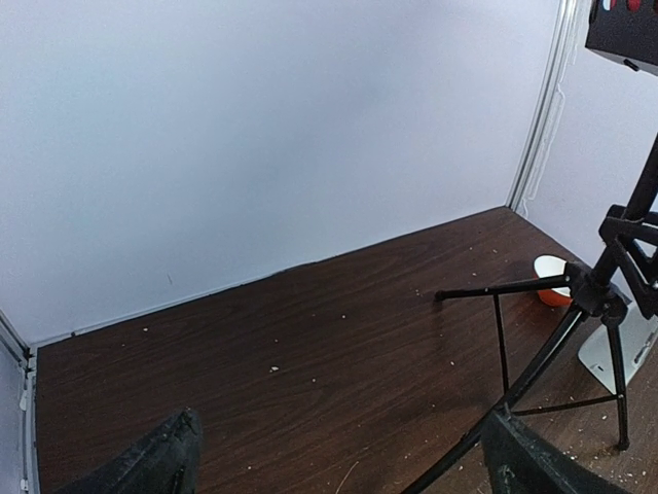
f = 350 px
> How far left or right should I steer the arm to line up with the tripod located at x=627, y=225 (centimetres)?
right: 21 centimetres
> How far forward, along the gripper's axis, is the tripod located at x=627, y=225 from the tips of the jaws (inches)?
5 inches
